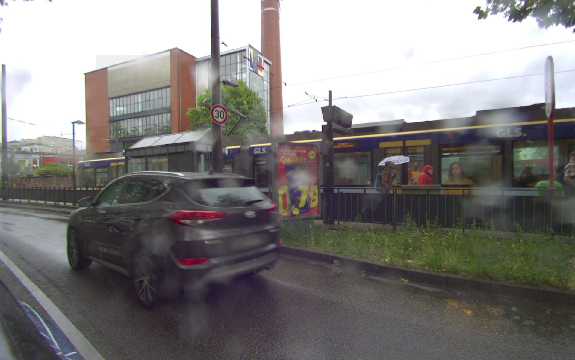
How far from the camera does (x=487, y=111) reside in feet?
28.5

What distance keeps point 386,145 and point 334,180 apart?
287 cm

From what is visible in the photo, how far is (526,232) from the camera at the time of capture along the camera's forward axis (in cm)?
498

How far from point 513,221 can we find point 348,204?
3.38 meters

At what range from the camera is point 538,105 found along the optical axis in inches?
321

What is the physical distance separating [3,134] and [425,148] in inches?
1130

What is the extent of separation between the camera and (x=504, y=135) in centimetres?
822

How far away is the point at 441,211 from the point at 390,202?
1.09 metres

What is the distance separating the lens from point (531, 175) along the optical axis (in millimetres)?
7990

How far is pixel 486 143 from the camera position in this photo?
27.5 feet

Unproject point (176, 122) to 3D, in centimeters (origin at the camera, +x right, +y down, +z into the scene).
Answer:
(-1357, -693, 3799)

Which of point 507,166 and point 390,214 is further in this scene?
point 507,166

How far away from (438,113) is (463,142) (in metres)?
1.10

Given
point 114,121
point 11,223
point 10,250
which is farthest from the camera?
point 114,121

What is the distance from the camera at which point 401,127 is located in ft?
32.0

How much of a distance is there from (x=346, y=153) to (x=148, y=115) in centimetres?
3652

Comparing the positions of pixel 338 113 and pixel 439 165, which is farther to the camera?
pixel 439 165

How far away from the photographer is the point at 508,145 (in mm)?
8124

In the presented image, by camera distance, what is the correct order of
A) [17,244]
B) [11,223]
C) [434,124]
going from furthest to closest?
[11,223], [434,124], [17,244]

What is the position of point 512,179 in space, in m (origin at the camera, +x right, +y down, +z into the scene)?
(6.35, 0.01, 8.26)

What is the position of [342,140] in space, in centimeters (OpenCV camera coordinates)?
(208, -132, 1048)

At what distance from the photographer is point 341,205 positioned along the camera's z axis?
778 centimetres

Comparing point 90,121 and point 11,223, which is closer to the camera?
point 11,223
